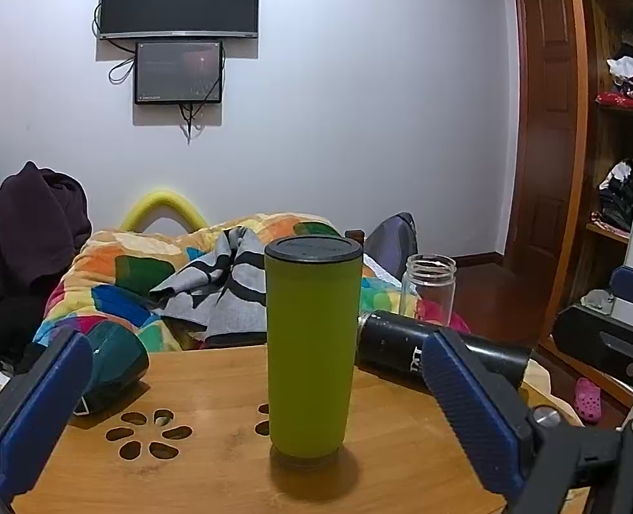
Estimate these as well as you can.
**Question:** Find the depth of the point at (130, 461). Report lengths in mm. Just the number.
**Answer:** 274

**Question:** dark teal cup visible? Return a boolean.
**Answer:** True

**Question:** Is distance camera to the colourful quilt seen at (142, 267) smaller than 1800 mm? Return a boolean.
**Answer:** True

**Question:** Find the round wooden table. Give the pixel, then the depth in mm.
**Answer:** (207, 513), 237 mm

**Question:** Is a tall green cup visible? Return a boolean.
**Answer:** True

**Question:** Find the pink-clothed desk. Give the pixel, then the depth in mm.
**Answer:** Not in this picture.

